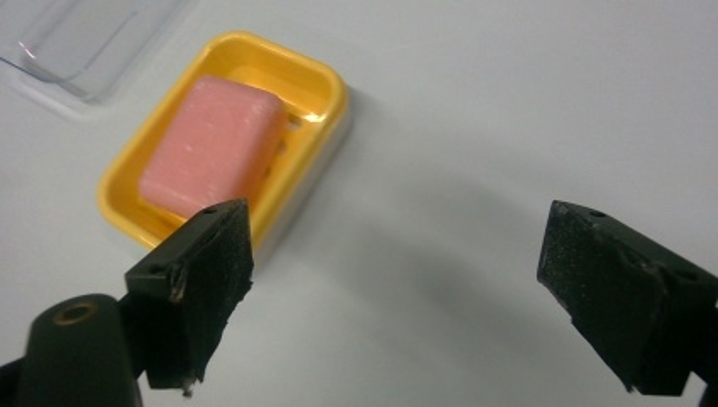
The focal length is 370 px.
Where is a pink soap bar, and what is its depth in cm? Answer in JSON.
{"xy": [207, 165], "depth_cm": 18.2}
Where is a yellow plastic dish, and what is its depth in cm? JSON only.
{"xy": [241, 56], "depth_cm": 22.2}
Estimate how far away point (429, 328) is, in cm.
18.9
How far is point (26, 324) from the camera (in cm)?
20.8
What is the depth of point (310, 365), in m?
0.19
